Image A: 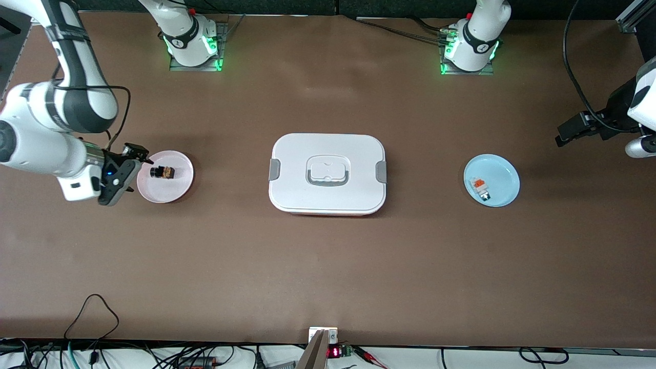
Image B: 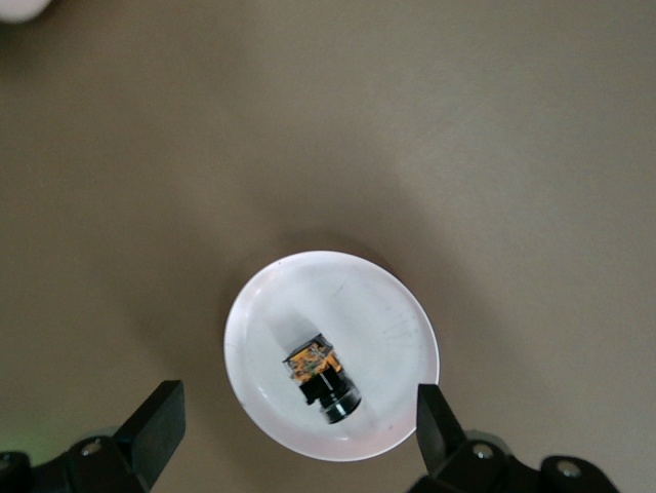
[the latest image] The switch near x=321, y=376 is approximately 0.039 meters in width.
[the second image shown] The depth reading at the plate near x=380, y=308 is 0.334 meters.
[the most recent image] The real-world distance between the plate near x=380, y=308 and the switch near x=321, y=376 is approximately 0.074 meters.
